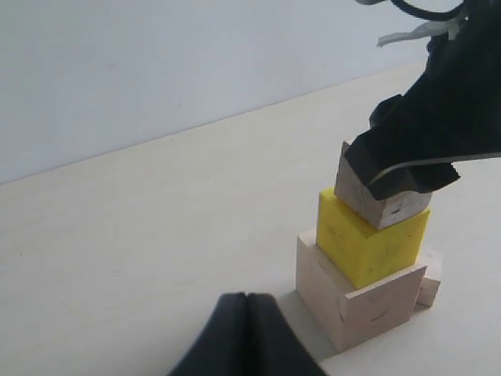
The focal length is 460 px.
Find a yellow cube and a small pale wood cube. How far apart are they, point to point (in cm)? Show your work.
Yellow cube: pixel (365, 253), depth ≈ 34.0 cm
Small pale wood cube: pixel (353, 315), depth ≈ 38.3 cm
Offset across the image ≈ 5.6 cm
Depth offset = 38.3 - 34.0 = 4.3 cm
Straight-line distance = sqrt(offset across the image^2 + depth offset^2) = sqrt(5.6^2 + 4.3^2) = 7.1 cm
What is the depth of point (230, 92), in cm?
70.1
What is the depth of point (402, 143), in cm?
27.5
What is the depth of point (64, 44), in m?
0.559
